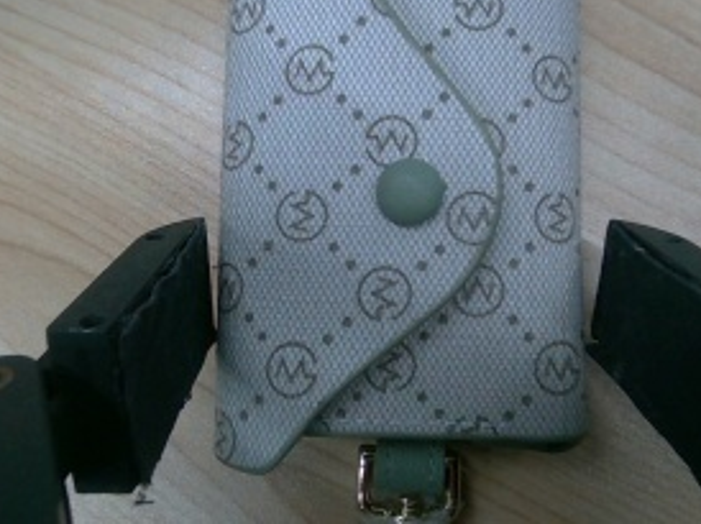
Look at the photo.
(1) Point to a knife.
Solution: Knife not found
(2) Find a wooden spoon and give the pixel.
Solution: Not in this picture
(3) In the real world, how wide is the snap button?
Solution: Around 0.4in
